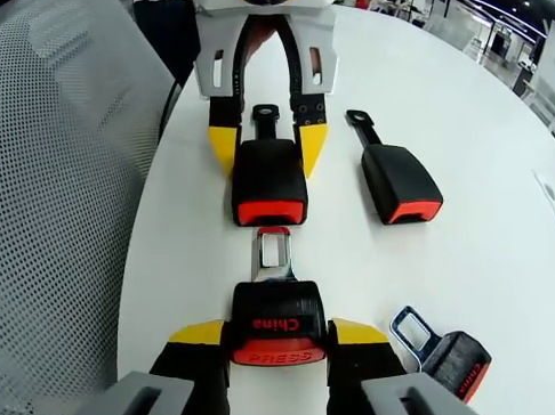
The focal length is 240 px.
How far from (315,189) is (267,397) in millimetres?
156

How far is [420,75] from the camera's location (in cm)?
38.0

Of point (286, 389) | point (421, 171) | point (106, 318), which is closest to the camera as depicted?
point (286, 389)

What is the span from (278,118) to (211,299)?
19.0 centimetres

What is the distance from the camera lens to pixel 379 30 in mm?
591

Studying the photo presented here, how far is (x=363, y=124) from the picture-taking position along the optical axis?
0.238 metres

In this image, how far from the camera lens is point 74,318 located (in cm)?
10.3

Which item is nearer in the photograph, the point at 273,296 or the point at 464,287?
the point at 273,296

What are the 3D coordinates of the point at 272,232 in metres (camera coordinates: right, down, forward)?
(-0.003, 0.017, 0.166)

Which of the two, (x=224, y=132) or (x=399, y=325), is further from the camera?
(x=224, y=132)

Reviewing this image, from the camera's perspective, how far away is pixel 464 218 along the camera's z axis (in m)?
0.192

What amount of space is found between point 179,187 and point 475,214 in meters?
0.297

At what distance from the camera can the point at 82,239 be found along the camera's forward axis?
0.438ft

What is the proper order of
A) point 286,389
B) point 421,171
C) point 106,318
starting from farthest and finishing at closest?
point 421,171, point 106,318, point 286,389

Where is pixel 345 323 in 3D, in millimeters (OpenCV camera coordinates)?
(33, 54, 102)

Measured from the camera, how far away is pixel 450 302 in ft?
0.463

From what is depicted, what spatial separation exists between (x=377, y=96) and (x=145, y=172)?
0.315 metres

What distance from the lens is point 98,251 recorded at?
0.473 ft

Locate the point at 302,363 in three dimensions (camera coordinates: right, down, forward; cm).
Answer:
(1.4, 8.3, 11.0)

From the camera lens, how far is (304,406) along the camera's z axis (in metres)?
0.102

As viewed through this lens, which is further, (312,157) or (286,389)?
(312,157)

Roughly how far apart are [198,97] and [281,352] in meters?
0.307

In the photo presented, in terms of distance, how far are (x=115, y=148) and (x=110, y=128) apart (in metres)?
0.022
